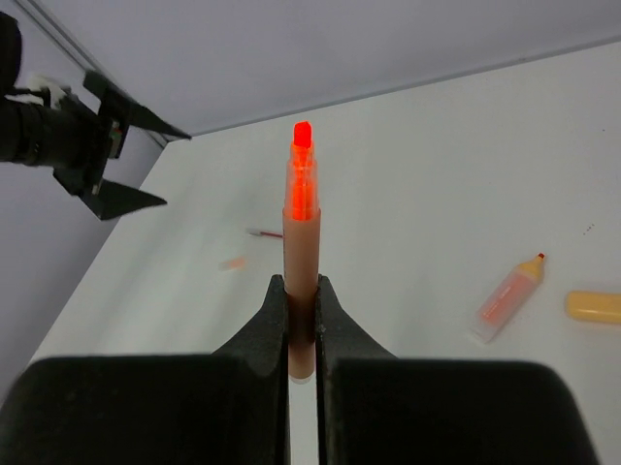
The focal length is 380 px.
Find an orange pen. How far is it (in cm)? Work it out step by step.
Pixel: (509, 292)
Endpoints: (476, 334), (544, 256)
Apparent span = √((544 - 476)² + (334 - 256)²) = 103 px
True span ≈ 9.9 cm
Depth = focal length · true span / apparent span = 380 · 9.9 / 103 = 36.5 cm
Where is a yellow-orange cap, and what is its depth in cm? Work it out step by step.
Pixel: (594, 306)
Endpoints: (592, 322), (594, 292)
Apparent span = √((594 - 592)² + (322 - 292)²) = 30 px
True span ≈ 2.5 cm
Depth = focal length · true span / apparent span = 380 · 2.5 / 30 = 31.7 cm
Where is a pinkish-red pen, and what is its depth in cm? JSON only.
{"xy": [302, 223], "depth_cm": 10.5}
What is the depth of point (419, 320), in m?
0.382
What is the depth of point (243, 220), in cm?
60.9
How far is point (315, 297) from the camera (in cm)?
11.9
